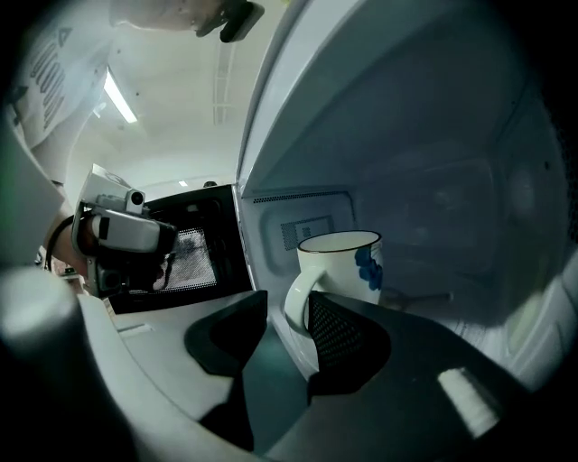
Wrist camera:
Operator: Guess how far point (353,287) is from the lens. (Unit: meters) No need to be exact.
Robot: 0.1 m
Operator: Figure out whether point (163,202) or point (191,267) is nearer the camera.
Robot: Point (163,202)
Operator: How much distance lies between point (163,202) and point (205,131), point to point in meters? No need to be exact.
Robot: 3.6 m
